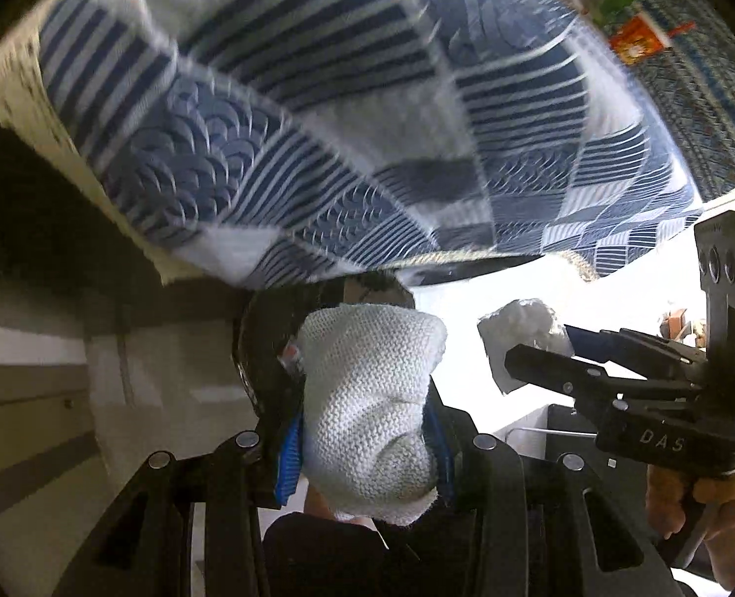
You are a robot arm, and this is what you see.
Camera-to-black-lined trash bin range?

about 351 millimeters

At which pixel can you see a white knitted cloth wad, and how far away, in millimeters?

(367, 402), 86 millimeters

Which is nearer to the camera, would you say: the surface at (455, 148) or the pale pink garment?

no pale pink garment in this image

